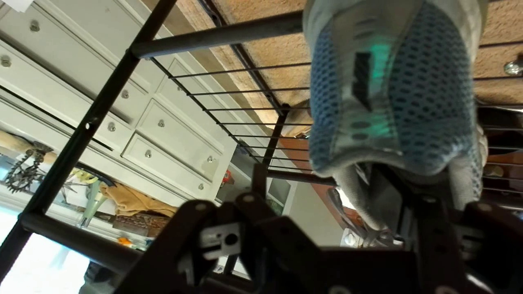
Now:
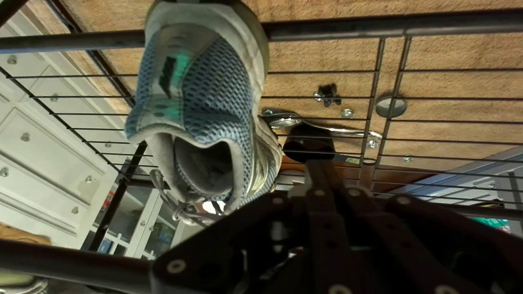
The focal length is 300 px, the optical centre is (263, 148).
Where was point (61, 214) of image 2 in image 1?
[191, 190]
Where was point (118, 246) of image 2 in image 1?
hidden
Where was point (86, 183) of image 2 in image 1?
[208, 162]
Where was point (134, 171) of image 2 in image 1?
[269, 163]
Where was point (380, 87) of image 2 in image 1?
out of view
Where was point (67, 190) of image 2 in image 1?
[194, 168]
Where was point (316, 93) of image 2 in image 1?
[511, 63]
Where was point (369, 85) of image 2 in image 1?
out of view
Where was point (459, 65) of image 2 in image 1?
out of view
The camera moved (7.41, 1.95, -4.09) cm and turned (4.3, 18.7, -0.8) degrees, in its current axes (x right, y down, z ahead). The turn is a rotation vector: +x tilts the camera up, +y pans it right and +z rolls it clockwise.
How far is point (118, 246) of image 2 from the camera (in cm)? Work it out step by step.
Same point in image 1: hidden, so can't triangulate
Depth by eye ≈ 206.4 cm
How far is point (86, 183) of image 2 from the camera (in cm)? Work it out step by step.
Same point in image 1: (208, 162)
Lens distortion: small
With the camera's turn undone = (208, 162) rotated by (-4.3, -18.7, 0.8) degrees = (95, 186)
Disparity in x = 95 − 86 = 9 px, too small to triangulate
Depth by eye ≈ 179.1 cm
